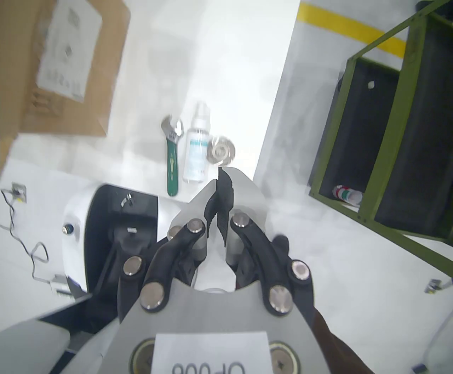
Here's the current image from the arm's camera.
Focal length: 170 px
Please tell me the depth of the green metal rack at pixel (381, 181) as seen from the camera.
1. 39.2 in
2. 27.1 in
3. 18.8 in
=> 3.
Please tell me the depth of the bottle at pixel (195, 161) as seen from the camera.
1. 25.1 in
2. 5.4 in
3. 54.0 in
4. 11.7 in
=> 4.
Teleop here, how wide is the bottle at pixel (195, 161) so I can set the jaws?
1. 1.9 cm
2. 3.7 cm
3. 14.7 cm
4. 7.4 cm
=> 2.
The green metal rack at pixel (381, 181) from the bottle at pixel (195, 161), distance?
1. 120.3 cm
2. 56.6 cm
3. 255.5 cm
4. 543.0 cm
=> 2.
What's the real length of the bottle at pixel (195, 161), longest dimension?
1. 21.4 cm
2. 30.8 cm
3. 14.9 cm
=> 3.
